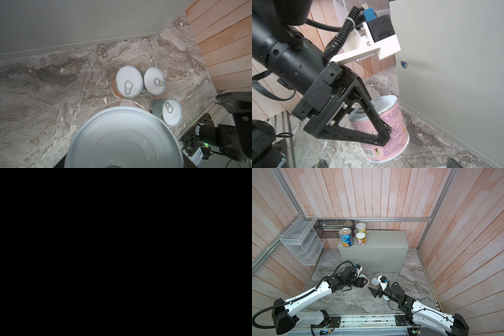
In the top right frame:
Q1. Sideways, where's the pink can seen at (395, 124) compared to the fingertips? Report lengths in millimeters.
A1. 14 mm right

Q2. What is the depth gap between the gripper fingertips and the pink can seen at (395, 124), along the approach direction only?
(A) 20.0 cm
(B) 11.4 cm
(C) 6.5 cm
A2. C

